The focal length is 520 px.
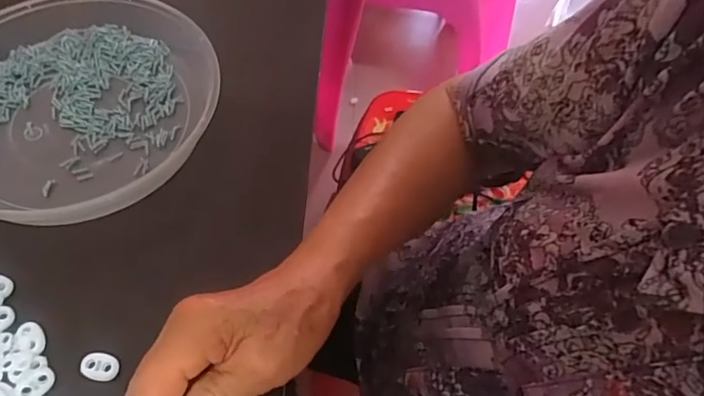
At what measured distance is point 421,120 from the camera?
0.371 m

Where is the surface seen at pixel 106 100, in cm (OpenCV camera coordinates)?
(-20.8, -8.3, 41.8)

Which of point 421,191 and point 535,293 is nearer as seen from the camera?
point 535,293

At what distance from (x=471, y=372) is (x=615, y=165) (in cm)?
14.9

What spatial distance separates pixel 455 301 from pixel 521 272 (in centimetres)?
8.1

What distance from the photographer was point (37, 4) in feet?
1.412

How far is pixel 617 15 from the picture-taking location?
0.878 feet

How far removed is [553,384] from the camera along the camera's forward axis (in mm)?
281

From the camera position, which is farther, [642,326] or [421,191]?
[421,191]

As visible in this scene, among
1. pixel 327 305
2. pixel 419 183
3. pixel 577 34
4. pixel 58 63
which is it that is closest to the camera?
pixel 327 305

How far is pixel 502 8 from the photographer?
1297 mm

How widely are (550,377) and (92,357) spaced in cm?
25.4

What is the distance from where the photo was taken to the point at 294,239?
0.389 m

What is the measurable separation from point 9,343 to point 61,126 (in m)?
0.183

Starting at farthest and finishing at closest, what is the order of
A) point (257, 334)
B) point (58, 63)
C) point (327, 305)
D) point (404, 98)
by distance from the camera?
point (404, 98), point (58, 63), point (327, 305), point (257, 334)

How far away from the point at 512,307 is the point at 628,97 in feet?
0.398

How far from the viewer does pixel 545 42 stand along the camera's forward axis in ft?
1.045

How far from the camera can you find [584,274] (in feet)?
0.884

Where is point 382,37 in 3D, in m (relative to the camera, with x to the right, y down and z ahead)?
(0.093, -0.560, 1.876)

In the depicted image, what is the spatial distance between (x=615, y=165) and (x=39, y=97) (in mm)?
419

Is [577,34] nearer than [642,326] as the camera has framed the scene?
No

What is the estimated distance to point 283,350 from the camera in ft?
0.792

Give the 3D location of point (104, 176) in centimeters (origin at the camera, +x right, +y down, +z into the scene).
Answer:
(-18.9, -1.6, 37.5)
